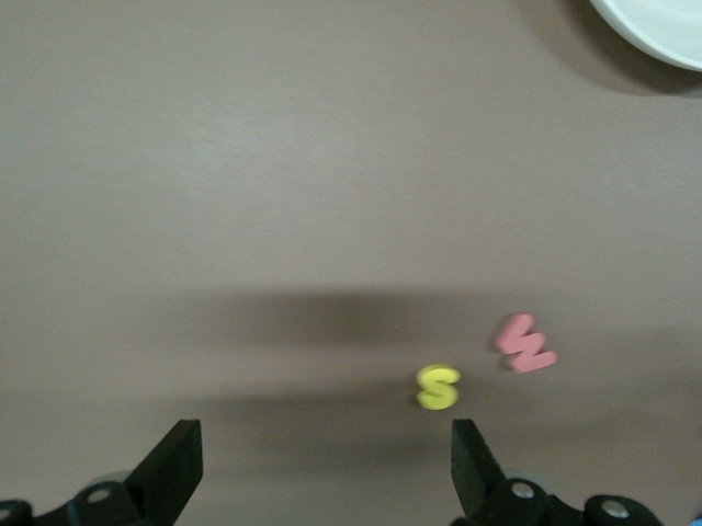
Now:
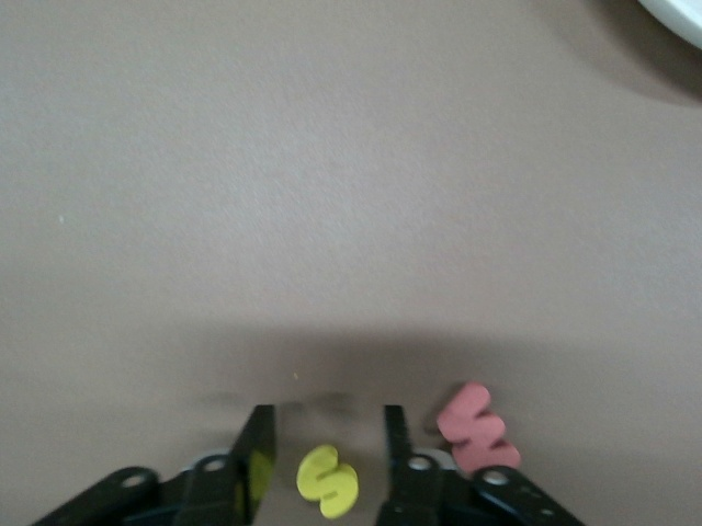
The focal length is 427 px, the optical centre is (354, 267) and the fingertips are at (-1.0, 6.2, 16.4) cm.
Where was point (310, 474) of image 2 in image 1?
[422, 383]
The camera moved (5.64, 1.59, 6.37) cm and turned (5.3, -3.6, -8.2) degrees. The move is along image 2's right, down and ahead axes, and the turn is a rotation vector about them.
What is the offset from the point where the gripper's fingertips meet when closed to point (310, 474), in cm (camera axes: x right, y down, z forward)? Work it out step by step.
Match in image 1: (422, 383)
Lens distortion: small
Corrected for the turn = (422, 383) rotated by (-5.3, 3.6, 8.2) degrees = (431, 439)
Parallax in x = 431 - 310 = 121 px
Pixels from centre = 431 - 354 = 77 px
Depth = (focal length × move right - pixels from centre × move ahead) / parallax = (427 × 5.64 - 77 × 6.37) / 121 = (2408.28 - 490.49) / 121 = 1917.79 / 121 = 15.8 cm
Right of the camera = (x - centre x) × depth / focal length = (310 - 354) × 15.8 / 427 = -1.6 cm
Down from the camera = (y - centre y) × depth / focal length = (474 - 267) × 15.8 / 427 = 7.7 cm
From the fingertips = (right, down, depth) - fingertips = (-1.6, 7.7, 15.8) - (-1.0, 6.2, 16.4) = (-0.6, 1.5, -0.6) cm
Between the fingers? maybe
